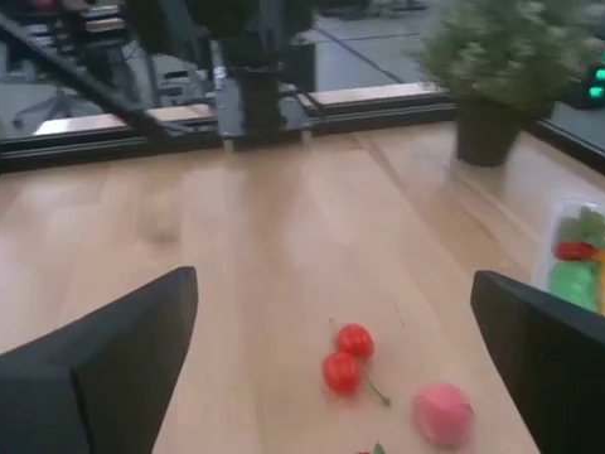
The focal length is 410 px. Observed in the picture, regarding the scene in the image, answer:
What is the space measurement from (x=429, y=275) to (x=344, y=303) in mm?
80

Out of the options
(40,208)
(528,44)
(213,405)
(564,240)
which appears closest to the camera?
(213,405)

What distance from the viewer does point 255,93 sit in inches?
21.38

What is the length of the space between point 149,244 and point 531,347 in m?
0.37

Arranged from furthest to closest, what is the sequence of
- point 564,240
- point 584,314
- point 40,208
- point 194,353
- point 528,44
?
point 40,208, point 528,44, point 564,240, point 194,353, point 584,314

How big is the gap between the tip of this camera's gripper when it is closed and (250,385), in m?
0.18

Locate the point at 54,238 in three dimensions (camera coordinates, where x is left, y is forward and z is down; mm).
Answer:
(251, 409, 12)

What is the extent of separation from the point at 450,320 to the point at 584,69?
0.930 feet

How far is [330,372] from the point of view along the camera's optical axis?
0.833 feet

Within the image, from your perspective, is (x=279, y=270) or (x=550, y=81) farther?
(x=550, y=81)

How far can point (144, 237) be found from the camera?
0.41 meters

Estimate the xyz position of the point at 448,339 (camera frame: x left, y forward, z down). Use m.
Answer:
(-0.104, 0.292, 0.080)

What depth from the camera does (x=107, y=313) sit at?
7.5 cm

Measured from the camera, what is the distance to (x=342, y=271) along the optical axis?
13.97 inches

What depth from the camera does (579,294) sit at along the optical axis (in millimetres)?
280

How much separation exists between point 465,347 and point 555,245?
111mm

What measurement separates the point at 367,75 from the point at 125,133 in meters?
2.78

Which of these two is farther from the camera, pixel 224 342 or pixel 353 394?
pixel 224 342

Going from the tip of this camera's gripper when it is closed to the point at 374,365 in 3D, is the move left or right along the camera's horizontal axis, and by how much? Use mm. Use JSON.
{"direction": "right", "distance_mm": 40}

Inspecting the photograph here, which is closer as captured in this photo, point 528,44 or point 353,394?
point 353,394

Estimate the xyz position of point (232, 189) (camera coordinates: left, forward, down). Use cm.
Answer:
(8.2, 47.6, -4.3)

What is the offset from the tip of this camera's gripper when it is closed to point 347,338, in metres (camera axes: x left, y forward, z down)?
(-0.020, 0.162, 0.055)

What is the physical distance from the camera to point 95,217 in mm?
437

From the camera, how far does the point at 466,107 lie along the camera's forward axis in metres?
0.47

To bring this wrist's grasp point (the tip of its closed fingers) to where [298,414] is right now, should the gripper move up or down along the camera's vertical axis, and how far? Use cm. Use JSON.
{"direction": "down", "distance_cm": 9.6}

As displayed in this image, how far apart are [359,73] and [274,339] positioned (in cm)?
307.6

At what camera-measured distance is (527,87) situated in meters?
0.39
